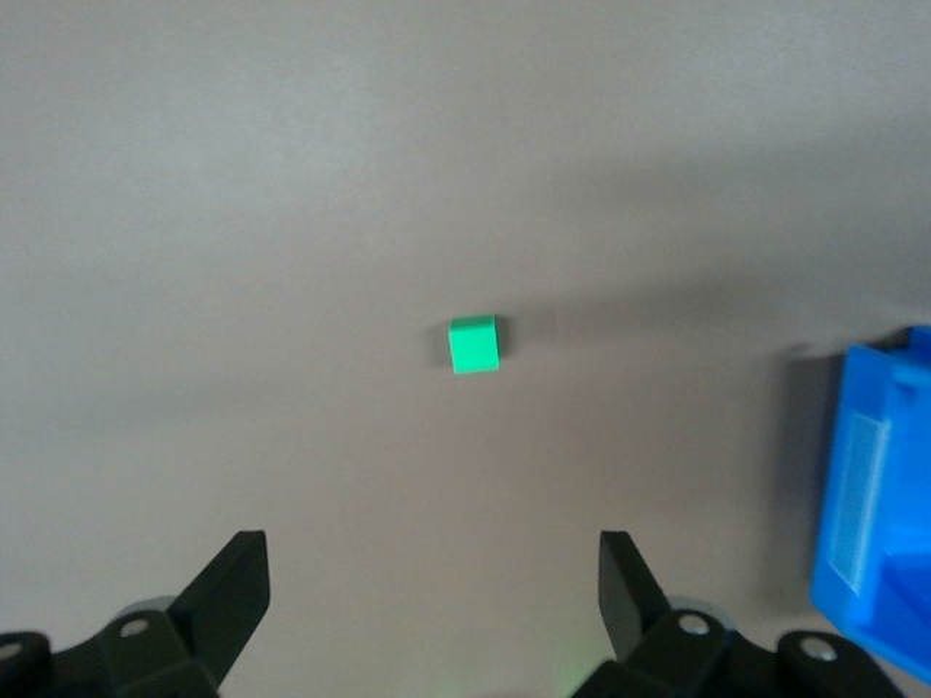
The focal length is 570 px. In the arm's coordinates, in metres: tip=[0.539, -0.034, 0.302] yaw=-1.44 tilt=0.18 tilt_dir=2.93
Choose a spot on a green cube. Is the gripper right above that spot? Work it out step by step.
Green cube: at (473, 335)
Spot straight below the gripper: (476, 351)
Error right in the image ~ -0.001 m
Error up in the image ~ 0.012 m
Image right, in the arm's axes = (cos(yaw), sin(yaw)) = (cos(-1.44), sin(-1.44)) = (0.130, -0.991)
Image up, in the arm's axes = (-sin(yaw), cos(yaw)) = (0.991, 0.130)
Move = error right * image right + error up * image up = -0.001 * (0.130, -0.991) + 0.012 * (0.991, 0.130) = (0.012, 0.003) m
Target = tip + move = (0.539, -0.034) + (0.012, 0.003) = (0.551, -0.031) m
Distance to move = sqrt(0.012**2 + 0.003**2) = 0.012 m
Lined up (within 0.02 m)? 0.012 < 0.02, so yes
